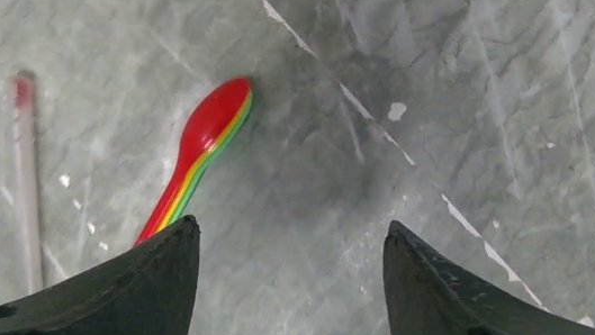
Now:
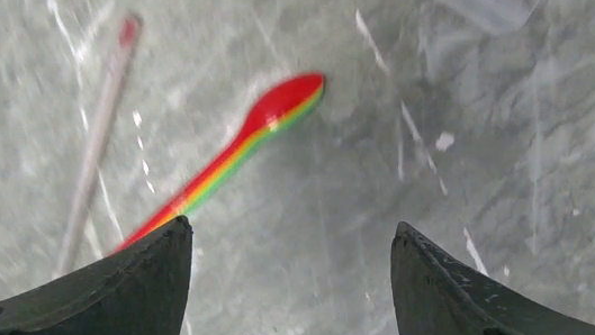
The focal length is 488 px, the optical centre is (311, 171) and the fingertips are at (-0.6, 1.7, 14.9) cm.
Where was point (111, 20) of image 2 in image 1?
out of view
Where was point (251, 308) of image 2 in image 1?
out of view
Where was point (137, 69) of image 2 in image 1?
[46, 128]
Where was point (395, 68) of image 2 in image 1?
[322, 48]
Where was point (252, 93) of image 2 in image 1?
[178, 118]
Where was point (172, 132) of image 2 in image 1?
[108, 183]
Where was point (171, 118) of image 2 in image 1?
[102, 169]
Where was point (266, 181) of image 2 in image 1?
[223, 205]
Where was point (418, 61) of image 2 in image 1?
[345, 34]
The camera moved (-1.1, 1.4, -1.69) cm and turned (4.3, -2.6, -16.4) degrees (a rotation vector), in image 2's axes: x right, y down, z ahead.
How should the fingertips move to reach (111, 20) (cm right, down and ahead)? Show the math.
In image 1: out of view, so can't triangulate
Depth ≈ 19.9 cm
Right of the camera = (x - centre x) * depth / focal length = (111 - 311) * 19.9 / 488 = -8.2 cm
Down from the camera = (y - centre y) * depth / focal length = (20 - 171) * 19.9 / 488 = -6.2 cm
From the fingertips = (right, down, depth) - fingertips = (-8.2, -6.2, 19.9) - (-0.6, 1.7, 14.9) = (-7.6, -7.9, 5.0) cm
Would the fingertips close on that exact spot? no
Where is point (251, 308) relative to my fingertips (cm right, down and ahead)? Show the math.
In image 1: out of view, so can't triangulate
Depth ≈ 21.6 cm
Right of the camera = (x - centre x) * depth / focal length = (251 - 311) * 21.6 / 488 = -2.7 cm
Down from the camera = (y - centre y) * depth / focal length = (308 - 171) * 21.6 / 488 = 6.1 cm
From the fingertips = (right, down, depth) - fingertips = (-2.7, 6.1, 21.6) - (-0.6, 1.7, 14.9) = (-2.1, 4.4, 6.7) cm
Would the fingertips close on that exact spot? no
